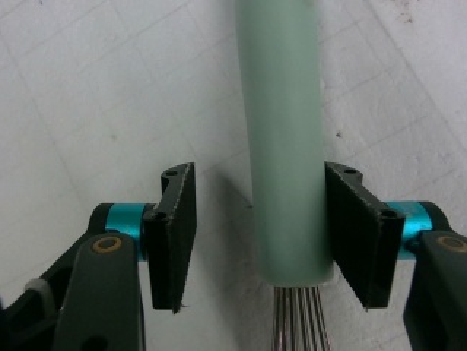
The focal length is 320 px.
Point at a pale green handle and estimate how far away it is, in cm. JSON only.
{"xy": [278, 35], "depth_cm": 7.9}
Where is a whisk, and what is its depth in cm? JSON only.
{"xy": [301, 334], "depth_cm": 8.9}
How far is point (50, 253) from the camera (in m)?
0.123
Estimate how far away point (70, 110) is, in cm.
12.4
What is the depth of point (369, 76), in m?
0.107
